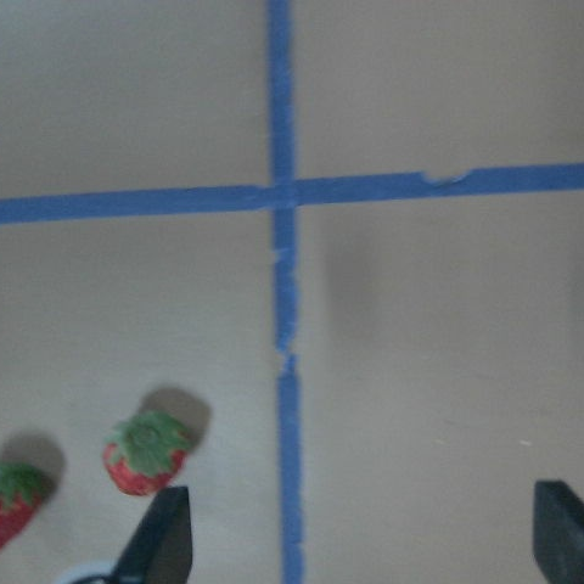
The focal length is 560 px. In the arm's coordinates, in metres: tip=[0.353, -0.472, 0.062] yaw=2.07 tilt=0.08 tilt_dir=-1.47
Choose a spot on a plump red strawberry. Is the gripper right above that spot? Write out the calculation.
Plump red strawberry: pixel (147, 447)
Where the gripper would land: (360, 422)
Gap right in the picture ≈ -0.078 m
Gap up in the picture ≈ -0.002 m
Picture right, in the arm's axes = (cos(yaw), sin(yaw)) = (cos(2.07), sin(2.07)) = (-0.479, 0.878)
Picture up, in the arm's axes = (-sin(yaw), cos(yaw)) = (-0.878, -0.479)
Move = gap right × picture right + gap up × picture up = -0.078 × (-0.479, 0.878) + (-0.002) × (-0.878, -0.479) = (0.039, -0.068) m
Goal = tip + move = (0.353, -0.472) + (0.039, -0.068) = (0.392, -0.540) m
Distance to move = √(0.039² + (-0.068)²) = 0.078 m
Lined up (within 0.02 m)? 0.078 ≥ 0.02, so no
